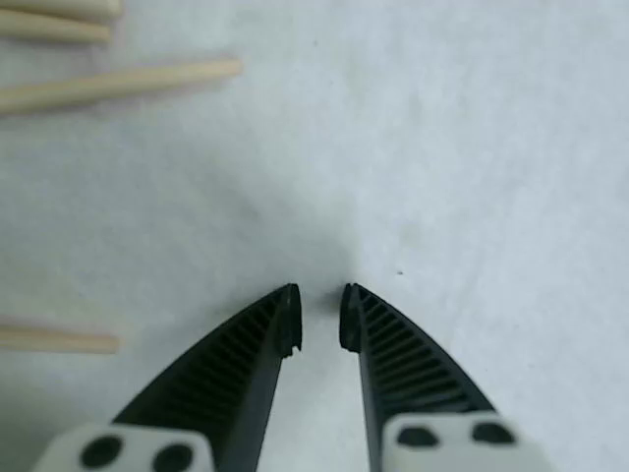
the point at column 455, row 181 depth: 15cm
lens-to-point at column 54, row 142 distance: 12cm
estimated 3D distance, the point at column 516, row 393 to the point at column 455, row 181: 9cm
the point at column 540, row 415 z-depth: 18cm
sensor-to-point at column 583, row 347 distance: 18cm
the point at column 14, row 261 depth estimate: 13cm
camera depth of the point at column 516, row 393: 18cm
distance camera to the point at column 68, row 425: 14cm
